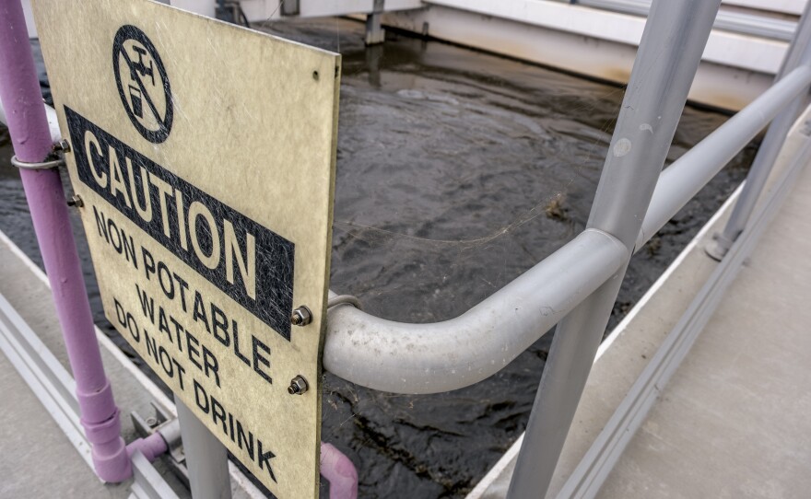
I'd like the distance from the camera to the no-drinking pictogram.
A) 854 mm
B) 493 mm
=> B) 493 mm
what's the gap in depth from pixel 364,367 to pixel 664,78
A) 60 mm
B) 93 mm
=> B) 93 mm
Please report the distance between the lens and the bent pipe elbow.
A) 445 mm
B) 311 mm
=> A) 445 mm
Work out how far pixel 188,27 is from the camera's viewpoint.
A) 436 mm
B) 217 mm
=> A) 436 mm
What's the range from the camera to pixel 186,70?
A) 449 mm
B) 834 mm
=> A) 449 mm
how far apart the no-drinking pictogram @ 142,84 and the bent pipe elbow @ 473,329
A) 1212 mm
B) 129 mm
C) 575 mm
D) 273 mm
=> D) 273 mm
